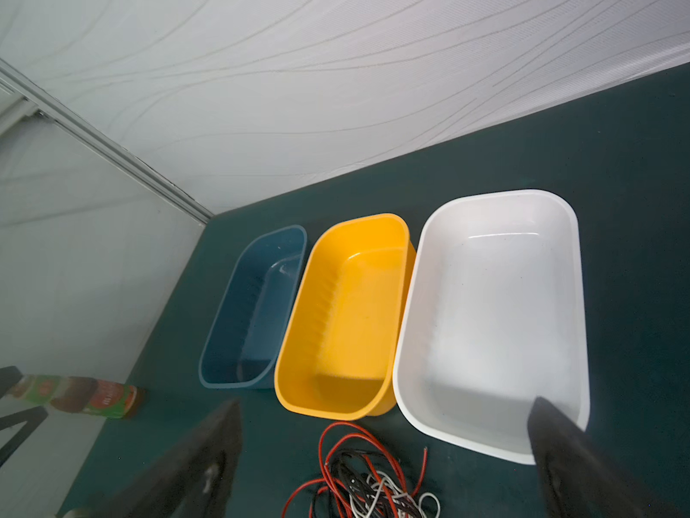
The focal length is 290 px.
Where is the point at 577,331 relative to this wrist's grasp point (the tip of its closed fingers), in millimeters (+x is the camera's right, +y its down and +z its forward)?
(181, 7, 125)

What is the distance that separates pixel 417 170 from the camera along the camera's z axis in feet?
1.716

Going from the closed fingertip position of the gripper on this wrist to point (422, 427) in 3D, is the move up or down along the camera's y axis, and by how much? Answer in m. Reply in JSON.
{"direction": "down", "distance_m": 0.089}

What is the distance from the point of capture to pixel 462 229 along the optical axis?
14.78 inches

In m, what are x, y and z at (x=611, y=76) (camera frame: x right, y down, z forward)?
(0.394, -0.252, 0.380)

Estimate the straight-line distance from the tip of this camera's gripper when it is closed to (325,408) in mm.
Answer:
271

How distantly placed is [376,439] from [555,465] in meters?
0.290

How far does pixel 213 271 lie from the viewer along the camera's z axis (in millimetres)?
748

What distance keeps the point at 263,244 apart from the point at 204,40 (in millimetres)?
324

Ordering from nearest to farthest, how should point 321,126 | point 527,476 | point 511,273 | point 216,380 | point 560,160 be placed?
point 527,476, point 511,273, point 560,160, point 216,380, point 321,126

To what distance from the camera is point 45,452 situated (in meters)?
0.605

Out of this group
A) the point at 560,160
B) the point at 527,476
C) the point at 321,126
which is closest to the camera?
the point at 527,476

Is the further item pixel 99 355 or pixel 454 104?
pixel 99 355

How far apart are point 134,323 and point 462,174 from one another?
779mm

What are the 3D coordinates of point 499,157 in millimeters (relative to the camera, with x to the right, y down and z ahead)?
(244, -150, 430)

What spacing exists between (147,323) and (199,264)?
0.167 m

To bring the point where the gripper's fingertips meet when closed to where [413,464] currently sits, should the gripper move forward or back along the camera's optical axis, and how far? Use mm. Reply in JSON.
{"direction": "back", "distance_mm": 27}

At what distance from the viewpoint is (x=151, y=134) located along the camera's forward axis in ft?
2.250

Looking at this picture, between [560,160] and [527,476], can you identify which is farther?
[560,160]

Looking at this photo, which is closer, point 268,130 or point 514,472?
point 514,472

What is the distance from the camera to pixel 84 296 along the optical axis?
67.6 centimetres

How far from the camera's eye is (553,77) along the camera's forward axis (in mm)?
408

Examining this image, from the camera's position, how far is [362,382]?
0.374 m

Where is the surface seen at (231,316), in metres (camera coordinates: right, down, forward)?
(-0.191, 0.091, 0.527)

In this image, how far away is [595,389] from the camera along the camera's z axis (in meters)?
0.242

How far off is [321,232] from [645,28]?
0.560 m

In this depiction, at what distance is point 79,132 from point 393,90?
0.674 metres
